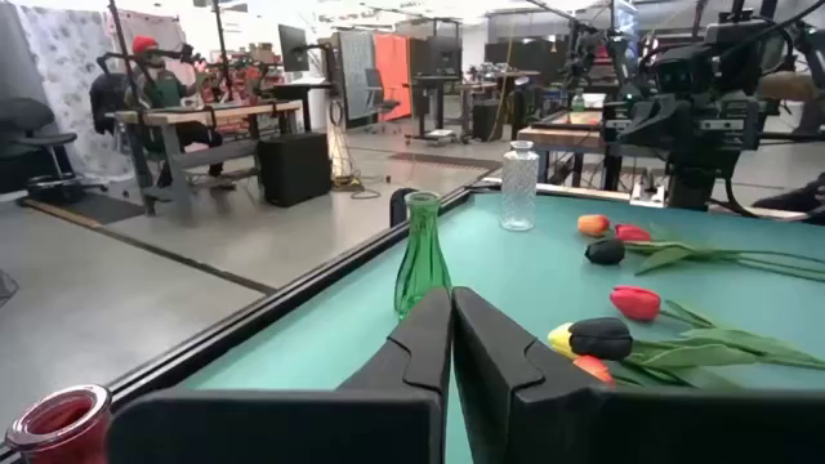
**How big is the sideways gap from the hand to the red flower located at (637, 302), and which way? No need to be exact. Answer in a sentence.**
The off-center distance of the red flower located at (637, 302) from the gripper centerline is 0.21 metres to the right.

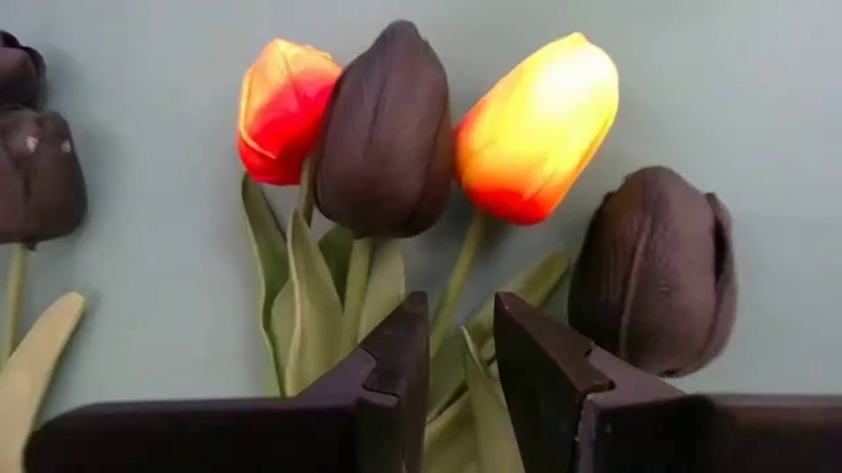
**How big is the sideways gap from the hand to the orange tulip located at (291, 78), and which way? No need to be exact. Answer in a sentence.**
The off-center distance of the orange tulip located at (291, 78) from the gripper centerline is 0.05 metres to the left.

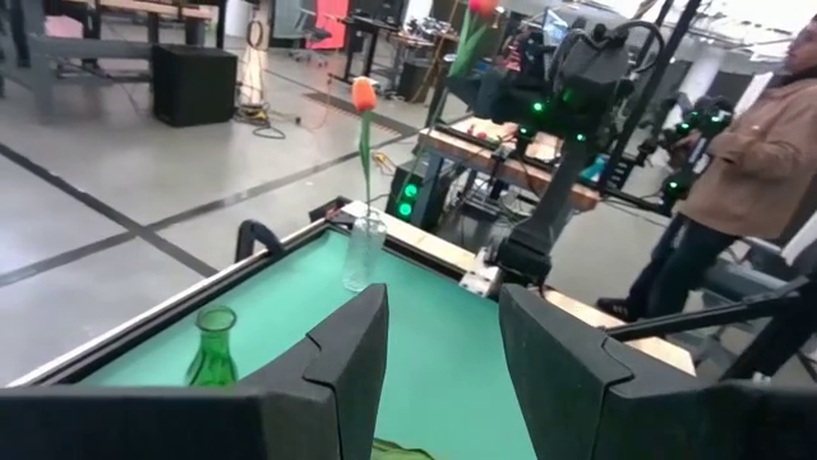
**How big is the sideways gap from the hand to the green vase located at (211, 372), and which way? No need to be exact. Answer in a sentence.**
The off-center distance of the green vase located at (211, 372) from the gripper centerline is 0.21 metres to the left.

